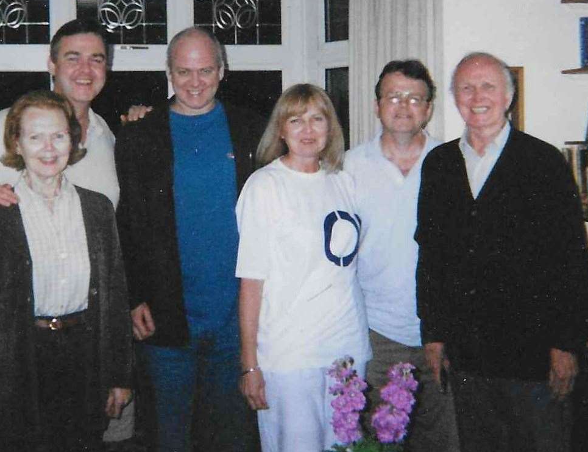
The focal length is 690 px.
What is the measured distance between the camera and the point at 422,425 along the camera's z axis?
2.41 meters

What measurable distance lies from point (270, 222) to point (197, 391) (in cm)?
69

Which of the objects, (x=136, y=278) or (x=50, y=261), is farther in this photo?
(x=136, y=278)

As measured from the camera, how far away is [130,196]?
2.20 meters

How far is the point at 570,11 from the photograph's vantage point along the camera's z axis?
328 centimetres

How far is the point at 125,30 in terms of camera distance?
13.2ft

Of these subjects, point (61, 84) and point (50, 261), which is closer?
point (50, 261)

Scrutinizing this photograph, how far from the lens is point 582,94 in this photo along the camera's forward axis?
333 cm

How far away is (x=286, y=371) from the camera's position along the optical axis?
191cm

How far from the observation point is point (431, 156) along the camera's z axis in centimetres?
221

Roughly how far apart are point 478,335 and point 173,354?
93 cm

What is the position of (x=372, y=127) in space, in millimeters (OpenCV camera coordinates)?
(410, -515, 3597)

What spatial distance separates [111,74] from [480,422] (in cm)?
292

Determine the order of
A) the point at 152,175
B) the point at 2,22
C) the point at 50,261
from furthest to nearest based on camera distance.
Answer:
the point at 2,22, the point at 152,175, the point at 50,261

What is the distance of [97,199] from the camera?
1.92 metres

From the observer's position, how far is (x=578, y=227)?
79.1 inches

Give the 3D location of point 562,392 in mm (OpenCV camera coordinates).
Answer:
(768, 476, 2034)

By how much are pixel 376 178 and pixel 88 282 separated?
0.99 meters

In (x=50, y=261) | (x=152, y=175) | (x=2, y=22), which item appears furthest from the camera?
(x=2, y=22)

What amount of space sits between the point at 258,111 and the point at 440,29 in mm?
1369

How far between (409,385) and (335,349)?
488 mm

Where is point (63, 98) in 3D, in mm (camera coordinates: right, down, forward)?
(-644, -354, 1877)

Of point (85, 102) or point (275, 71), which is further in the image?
point (275, 71)
